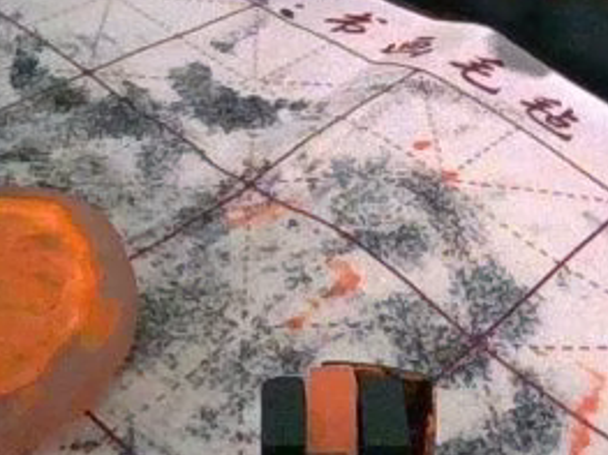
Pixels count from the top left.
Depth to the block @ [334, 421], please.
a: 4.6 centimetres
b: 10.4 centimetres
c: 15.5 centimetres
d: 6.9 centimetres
c
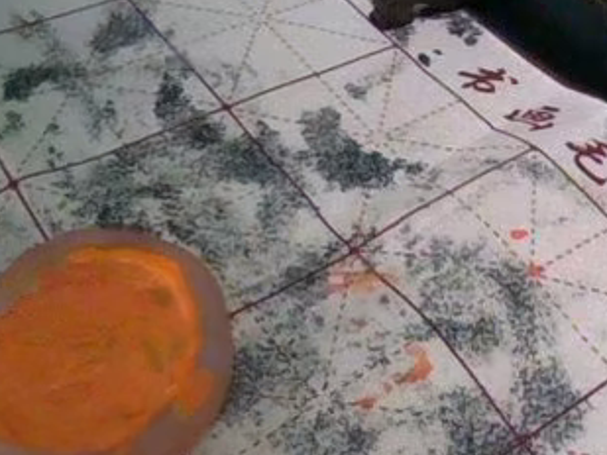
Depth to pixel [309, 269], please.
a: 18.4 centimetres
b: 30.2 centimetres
b
